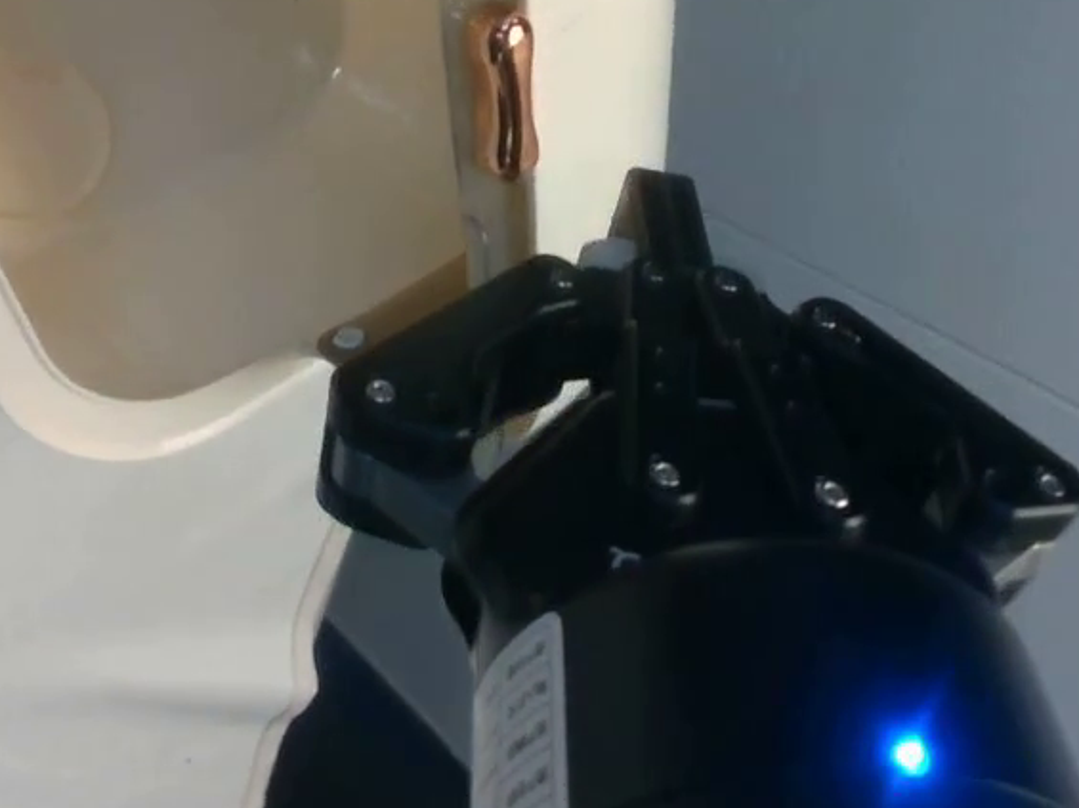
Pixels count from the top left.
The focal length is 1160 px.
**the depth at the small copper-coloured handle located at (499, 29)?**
26.4 cm

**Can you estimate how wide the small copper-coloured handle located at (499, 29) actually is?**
1.3 cm

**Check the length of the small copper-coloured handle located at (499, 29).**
4.2 cm

